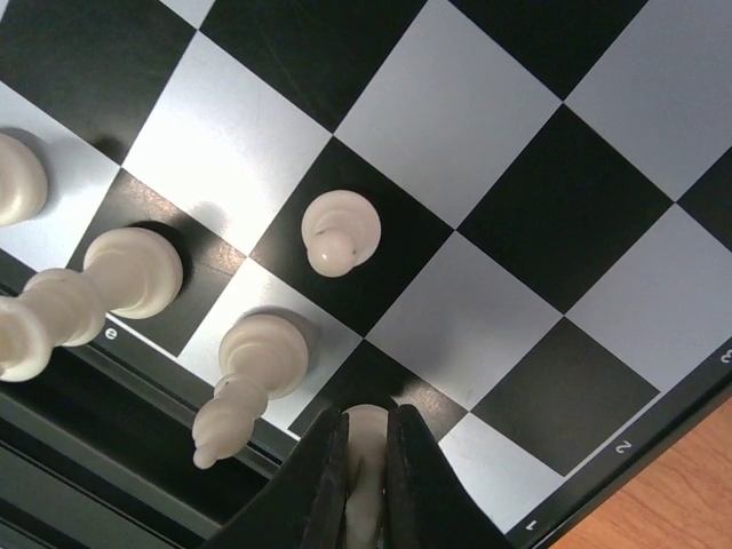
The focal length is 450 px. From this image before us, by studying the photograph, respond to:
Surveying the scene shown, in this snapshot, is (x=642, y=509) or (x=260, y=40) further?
(x=642, y=509)

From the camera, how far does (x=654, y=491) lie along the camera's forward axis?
5.19 inches

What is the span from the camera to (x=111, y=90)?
0.287ft

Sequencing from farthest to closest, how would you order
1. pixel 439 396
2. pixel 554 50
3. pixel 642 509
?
1. pixel 642 509
2. pixel 439 396
3. pixel 554 50

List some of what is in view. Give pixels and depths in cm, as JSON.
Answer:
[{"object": "board", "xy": [458, 109], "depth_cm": 8.6}, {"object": "white pawn", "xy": [340, 232], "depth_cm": 7.3}]

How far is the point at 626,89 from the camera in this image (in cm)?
8.4

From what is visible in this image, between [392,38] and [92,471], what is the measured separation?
0.153 metres

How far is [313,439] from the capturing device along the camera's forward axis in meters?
0.076

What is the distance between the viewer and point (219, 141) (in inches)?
3.52

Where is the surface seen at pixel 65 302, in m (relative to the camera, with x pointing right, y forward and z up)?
(-0.047, 0.069, -0.004)

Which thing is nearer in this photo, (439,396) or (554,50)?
(554,50)

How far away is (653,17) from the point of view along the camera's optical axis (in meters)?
0.080

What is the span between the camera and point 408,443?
2.92 inches

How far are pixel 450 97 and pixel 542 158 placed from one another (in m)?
0.022

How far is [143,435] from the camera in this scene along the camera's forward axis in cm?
13.7

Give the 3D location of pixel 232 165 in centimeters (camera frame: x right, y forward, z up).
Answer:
(-2.7, 9.1, 2.2)

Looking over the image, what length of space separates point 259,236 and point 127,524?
11.7 centimetres

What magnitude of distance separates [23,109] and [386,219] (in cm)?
7.6
